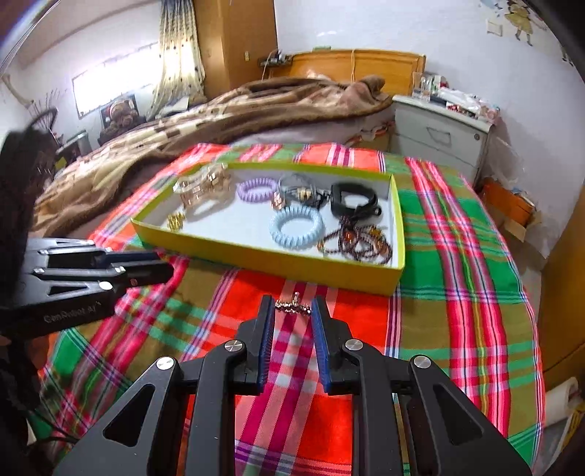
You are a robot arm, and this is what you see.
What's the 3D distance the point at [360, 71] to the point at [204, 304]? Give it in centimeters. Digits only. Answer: 150.6
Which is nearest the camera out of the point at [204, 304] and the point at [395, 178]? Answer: point at [204, 304]
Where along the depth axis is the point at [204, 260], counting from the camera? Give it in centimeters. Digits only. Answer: 20.0
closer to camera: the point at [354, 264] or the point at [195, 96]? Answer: point at [354, 264]
